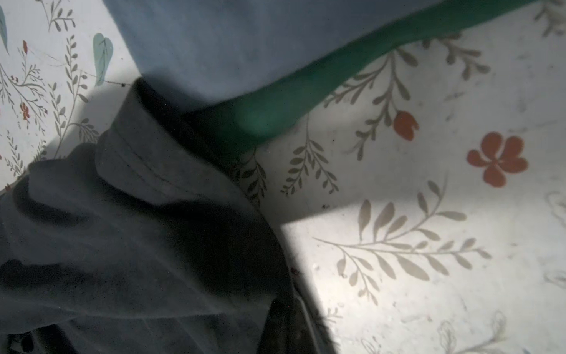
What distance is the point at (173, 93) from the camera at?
Around 10.7 cm
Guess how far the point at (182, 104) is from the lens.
Around 11.0 cm
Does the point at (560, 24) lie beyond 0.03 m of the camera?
Yes
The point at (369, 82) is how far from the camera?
Around 9.7 cm
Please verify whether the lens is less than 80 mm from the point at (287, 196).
No
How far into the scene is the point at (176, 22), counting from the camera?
Around 9.0 cm
